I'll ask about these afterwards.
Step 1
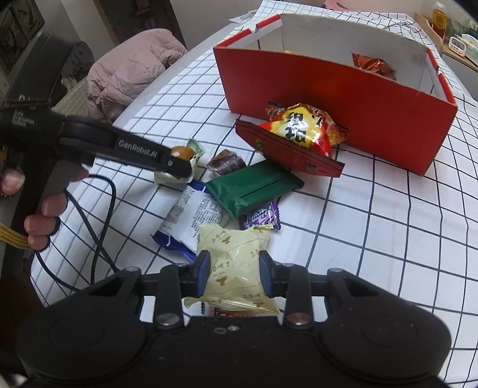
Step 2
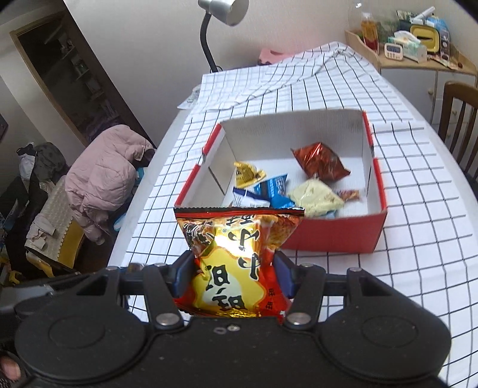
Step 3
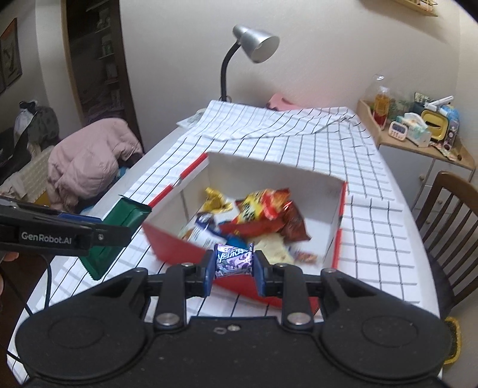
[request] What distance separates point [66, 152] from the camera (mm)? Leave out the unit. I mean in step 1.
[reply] 114
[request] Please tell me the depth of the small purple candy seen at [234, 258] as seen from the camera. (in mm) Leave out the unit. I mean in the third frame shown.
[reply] 147
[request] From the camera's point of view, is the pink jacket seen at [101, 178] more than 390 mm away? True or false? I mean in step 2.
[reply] True
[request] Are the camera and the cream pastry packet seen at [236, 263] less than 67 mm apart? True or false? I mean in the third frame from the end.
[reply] False
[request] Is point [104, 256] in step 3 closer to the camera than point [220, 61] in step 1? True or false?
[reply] True
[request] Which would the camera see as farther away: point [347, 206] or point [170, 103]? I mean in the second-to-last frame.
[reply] point [170, 103]
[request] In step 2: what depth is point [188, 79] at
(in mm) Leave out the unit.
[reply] 1029
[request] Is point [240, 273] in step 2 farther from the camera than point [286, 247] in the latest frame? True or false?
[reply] False
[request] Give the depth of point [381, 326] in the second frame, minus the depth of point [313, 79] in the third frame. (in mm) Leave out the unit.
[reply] -848
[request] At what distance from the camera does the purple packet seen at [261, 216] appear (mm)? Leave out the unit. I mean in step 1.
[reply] 206
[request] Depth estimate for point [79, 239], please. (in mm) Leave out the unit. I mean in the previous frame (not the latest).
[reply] 1557
